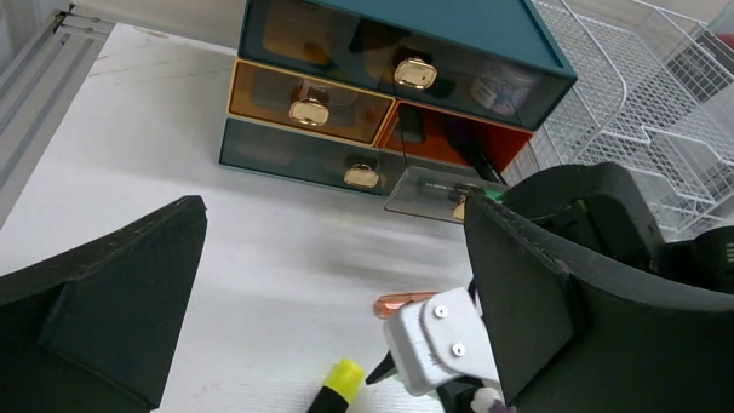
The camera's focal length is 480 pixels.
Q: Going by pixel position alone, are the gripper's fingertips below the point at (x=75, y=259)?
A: No
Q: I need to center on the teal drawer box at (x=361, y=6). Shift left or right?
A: right
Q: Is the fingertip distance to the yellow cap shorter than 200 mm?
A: No
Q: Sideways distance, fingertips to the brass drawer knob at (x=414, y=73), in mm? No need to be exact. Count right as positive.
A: 69
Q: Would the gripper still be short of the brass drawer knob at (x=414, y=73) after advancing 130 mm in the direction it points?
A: Yes
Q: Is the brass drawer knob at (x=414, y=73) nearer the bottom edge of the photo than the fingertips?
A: No
